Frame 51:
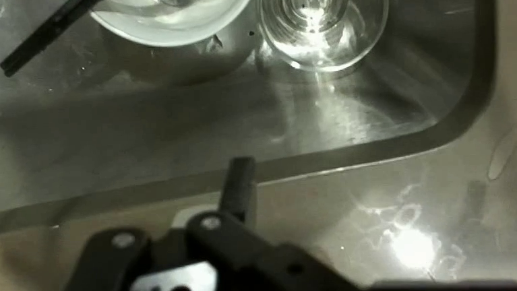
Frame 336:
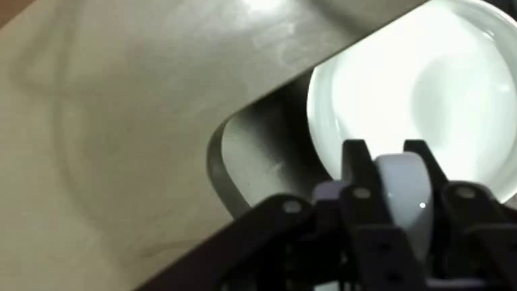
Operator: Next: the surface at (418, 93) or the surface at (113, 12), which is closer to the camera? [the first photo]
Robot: The surface at (418, 93)
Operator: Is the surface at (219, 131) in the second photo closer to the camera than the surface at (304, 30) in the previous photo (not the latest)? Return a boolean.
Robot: True
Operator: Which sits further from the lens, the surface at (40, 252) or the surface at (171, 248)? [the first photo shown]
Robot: The surface at (40, 252)
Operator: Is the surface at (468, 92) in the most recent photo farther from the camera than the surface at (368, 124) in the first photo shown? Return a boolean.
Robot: True
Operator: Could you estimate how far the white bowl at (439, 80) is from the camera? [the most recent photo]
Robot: 31.5 cm
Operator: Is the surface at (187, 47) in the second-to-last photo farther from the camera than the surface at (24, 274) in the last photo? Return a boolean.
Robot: True
